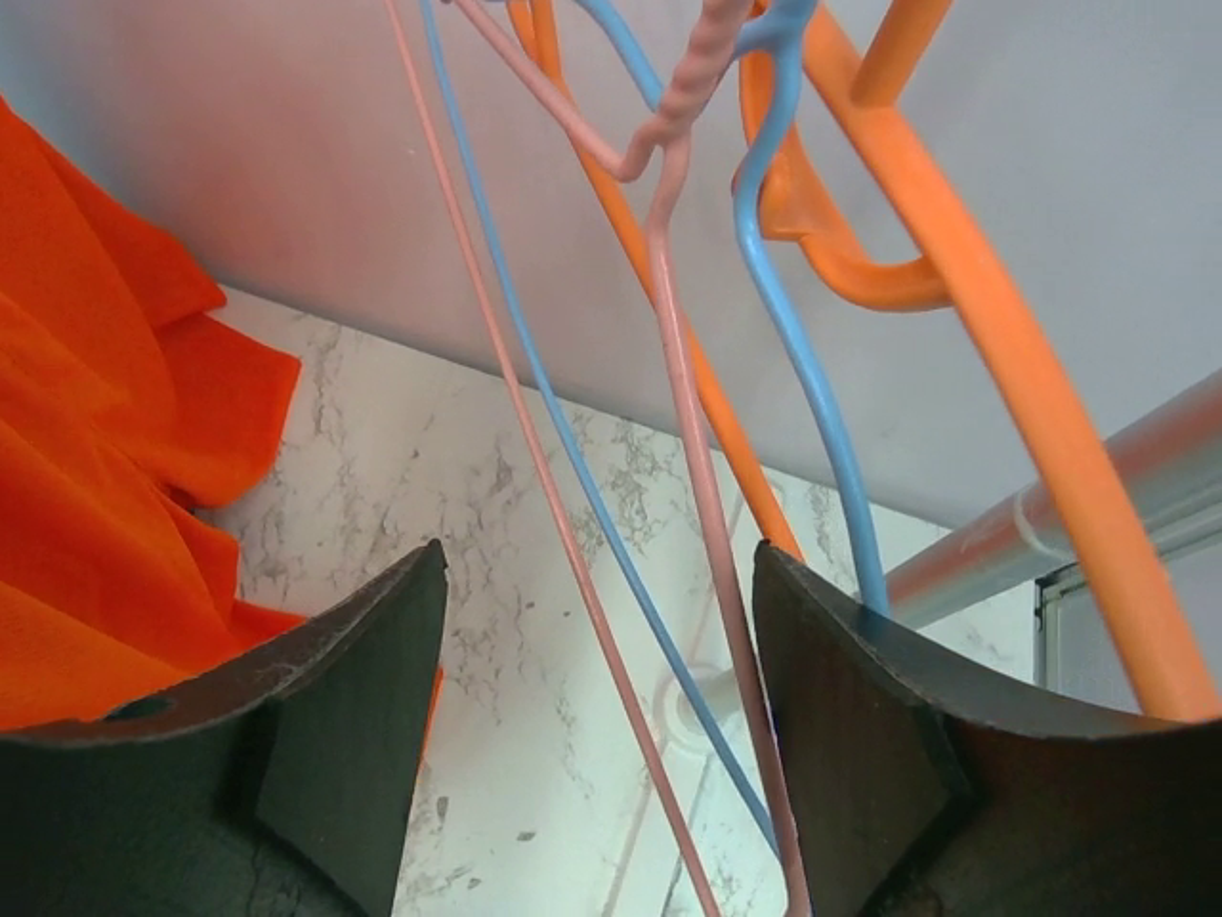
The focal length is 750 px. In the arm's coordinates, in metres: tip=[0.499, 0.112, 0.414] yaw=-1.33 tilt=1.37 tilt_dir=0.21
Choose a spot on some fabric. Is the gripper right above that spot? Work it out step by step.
Fabric: pixel (128, 597)
Where the gripper would land: (502, 779)
Gap right in the image ≈ -0.166 m
Gap up in the image ≈ 0.045 m
Image right, in the arm's axes = (cos(yaw), sin(yaw)) = (cos(-1.33), sin(-1.33)) = (0.238, -0.971)
Image up, in the arm's axes = (-sin(yaw), cos(yaw)) = (0.971, 0.238)
Move = gap right * image right + gap up * image up = -0.166 * (0.238, -0.971) + 0.045 * (0.971, 0.238) = (0.004, 0.172) m
New position = tip + move = (0.499, 0.112) + (0.004, 0.172) = (0.503, 0.284) m
Length of the move = sqrt(0.004^2 + 0.172^2) = 0.172 m
Lined up (within 0.02 m)? 0.172 >= 0.02, so no
